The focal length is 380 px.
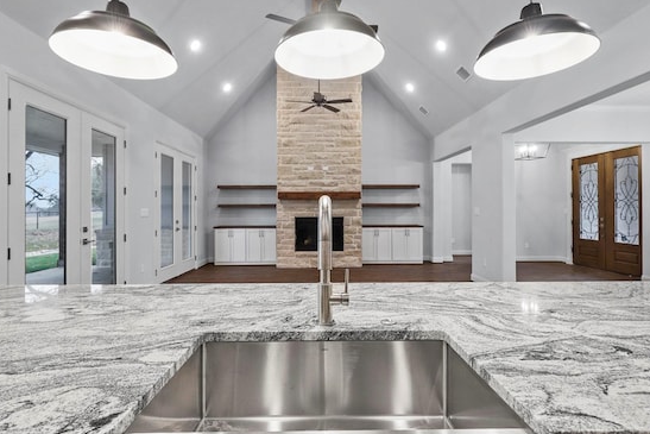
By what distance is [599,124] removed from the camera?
18.6 feet

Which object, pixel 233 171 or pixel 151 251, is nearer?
pixel 151 251

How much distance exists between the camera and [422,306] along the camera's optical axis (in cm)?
135

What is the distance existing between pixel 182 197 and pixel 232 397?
6111 millimetres

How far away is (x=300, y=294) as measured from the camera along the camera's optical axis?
154 cm

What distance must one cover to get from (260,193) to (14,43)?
5.52 meters

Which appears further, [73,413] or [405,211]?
[405,211]

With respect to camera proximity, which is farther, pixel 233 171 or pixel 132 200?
pixel 233 171

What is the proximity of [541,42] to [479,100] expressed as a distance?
415 cm

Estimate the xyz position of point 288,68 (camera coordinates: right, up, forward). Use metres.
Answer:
(-0.15, 0.62, 1.54)

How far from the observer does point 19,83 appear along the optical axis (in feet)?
9.51

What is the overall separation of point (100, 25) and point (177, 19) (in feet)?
10.7

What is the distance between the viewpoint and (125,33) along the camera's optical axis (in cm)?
125

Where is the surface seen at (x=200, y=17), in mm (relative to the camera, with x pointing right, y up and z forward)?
(-1424, 2281, 4220)

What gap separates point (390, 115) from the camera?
8.19m

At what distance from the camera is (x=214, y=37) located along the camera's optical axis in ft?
15.7

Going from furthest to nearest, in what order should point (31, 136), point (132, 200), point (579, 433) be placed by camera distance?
point (132, 200) > point (31, 136) > point (579, 433)

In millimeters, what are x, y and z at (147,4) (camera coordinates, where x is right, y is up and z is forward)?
(-1710, 2056, 3565)

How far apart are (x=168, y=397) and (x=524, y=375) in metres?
0.81

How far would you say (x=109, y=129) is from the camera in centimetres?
420

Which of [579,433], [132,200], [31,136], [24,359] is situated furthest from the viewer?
[132,200]

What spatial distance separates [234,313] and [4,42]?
2993mm

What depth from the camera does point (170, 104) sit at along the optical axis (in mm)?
5487
